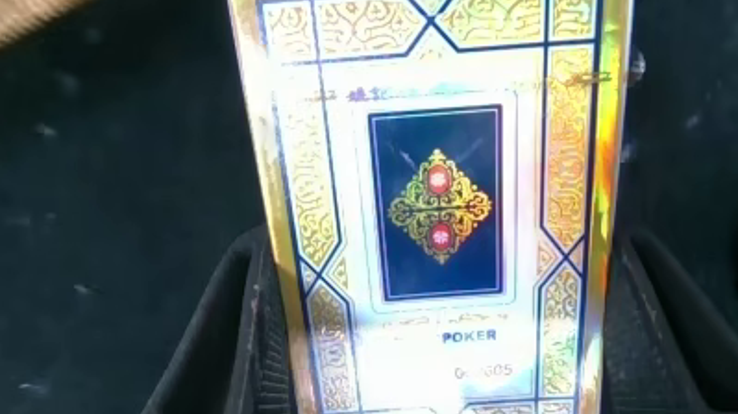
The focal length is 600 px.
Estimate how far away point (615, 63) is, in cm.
8.3
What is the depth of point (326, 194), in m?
0.09
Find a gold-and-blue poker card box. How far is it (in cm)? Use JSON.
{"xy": [433, 58], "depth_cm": 8.3}
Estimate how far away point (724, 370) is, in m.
0.08
